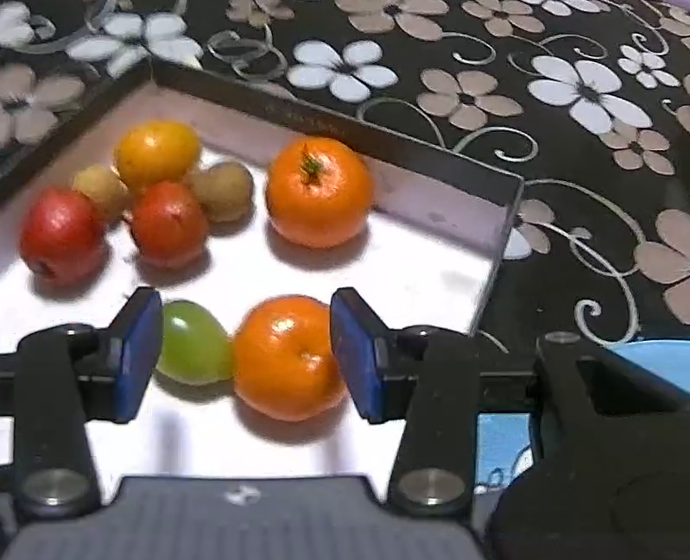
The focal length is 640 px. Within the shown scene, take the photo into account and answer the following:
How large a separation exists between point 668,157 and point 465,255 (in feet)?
0.49

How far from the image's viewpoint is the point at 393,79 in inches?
13.20

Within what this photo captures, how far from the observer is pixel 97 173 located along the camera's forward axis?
246 mm

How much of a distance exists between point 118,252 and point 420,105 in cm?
17.2

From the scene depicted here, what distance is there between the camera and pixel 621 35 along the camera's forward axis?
38.9cm

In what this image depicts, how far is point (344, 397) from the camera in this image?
0.724 ft

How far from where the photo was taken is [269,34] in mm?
355

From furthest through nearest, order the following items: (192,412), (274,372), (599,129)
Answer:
(599,129)
(192,412)
(274,372)

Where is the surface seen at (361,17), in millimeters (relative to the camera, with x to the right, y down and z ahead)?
(13, -160, 373)

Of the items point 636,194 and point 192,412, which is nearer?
point 192,412

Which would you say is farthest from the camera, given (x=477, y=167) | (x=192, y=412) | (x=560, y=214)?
(x=560, y=214)

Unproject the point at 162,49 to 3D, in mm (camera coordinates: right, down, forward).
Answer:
(-102, -130, 337)

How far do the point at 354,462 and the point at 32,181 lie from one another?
16.2cm

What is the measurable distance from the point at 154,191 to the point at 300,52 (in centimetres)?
15.7

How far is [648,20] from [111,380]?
0.46 m

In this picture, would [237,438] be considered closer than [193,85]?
Yes

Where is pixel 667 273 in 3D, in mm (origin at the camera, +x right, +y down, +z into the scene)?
(149, 3, 270)

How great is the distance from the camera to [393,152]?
9.74 inches

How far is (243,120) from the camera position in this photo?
267mm

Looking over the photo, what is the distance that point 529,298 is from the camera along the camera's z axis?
257mm

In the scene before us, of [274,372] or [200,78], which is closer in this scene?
[274,372]

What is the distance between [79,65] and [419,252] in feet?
0.71

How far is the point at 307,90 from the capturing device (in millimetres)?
325
